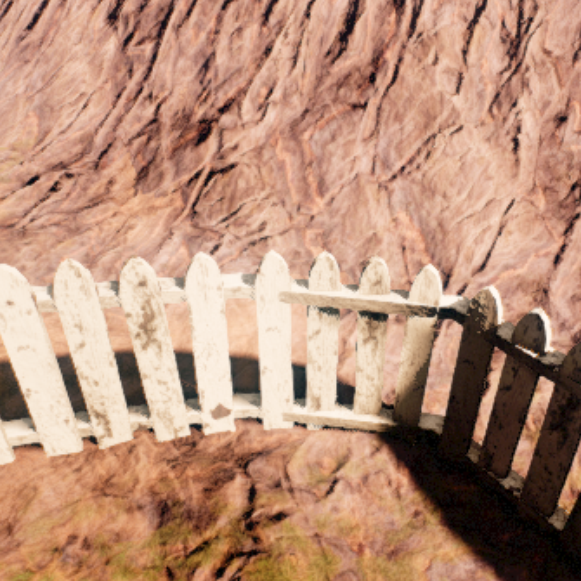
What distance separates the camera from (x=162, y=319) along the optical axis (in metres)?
2.44

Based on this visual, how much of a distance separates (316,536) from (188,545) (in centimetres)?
52

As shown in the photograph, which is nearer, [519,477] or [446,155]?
[519,477]

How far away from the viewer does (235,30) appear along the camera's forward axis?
4976mm

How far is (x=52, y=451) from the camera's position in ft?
9.12

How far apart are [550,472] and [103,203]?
3.92m

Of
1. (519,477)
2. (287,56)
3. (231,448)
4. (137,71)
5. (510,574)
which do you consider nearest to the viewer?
(510,574)

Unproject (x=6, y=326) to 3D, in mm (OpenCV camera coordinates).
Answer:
(-1091, 139, 2358)

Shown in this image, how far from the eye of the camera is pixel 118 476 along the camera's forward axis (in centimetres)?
267

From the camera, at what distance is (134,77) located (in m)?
5.48

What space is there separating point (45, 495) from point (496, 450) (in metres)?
1.99

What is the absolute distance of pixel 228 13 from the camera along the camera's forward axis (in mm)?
5093

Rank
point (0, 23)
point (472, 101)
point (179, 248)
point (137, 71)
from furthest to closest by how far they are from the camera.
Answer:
point (0, 23), point (137, 71), point (179, 248), point (472, 101)

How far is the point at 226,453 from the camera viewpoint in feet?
9.11

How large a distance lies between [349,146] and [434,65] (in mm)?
854

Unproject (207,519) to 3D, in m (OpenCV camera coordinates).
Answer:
(-0.33, 0.97, 2.44)

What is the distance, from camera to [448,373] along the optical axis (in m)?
3.08

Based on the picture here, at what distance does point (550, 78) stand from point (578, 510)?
9.19ft

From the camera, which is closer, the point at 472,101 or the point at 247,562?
the point at 247,562

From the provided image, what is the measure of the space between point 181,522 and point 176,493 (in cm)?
17

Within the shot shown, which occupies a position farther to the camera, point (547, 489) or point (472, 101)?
point (472, 101)

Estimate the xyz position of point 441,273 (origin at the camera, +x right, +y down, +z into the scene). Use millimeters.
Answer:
(1000, -116, 3524)

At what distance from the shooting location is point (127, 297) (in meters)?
2.34
